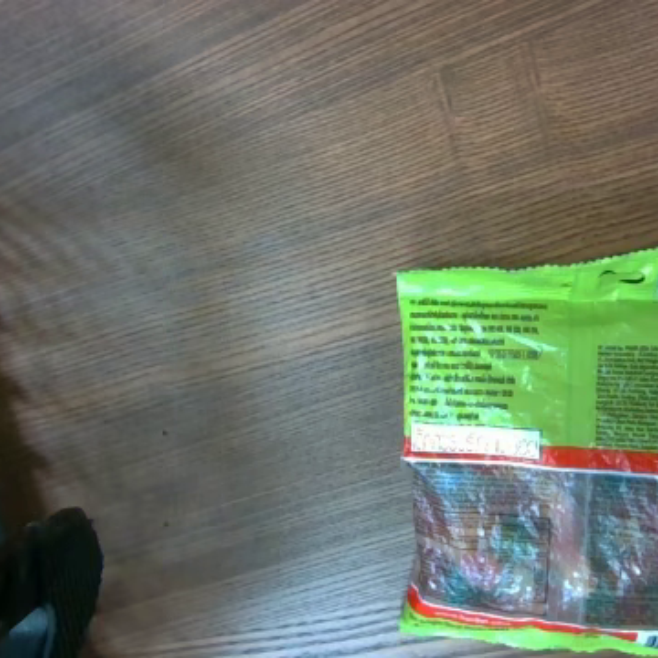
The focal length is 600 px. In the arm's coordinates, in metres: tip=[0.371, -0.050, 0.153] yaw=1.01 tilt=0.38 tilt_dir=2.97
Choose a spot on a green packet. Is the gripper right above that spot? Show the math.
Green packet: at (585, 364)
Spot straight below the gripper: (449, 384)
Gap right in the picture ≈ 0.050 m
Gap up in the picture ≈ 0.009 m
Picture right, in the arm's axes = (cos(yaw), sin(yaw)) = (cos(1.01), sin(1.01)) = (0.532, 0.847)
Picture up, in the arm's axes = (-sin(yaw), cos(yaw)) = (-0.847, 0.532)
Move = gap right · picture right + gap up · picture up = 0.050 · (0.532, 0.847) + 0.009 · (-0.847, 0.532) = (0.019, 0.047) m
Goal = tip + move = (0.371, -0.050) + (0.019, 0.047) = (0.390, -0.003) m
Length of the move = √(0.019² + 0.047²) = 0.051 m
Lined up (within 0.02 m)? 0.051 ≥ 0.02, so no
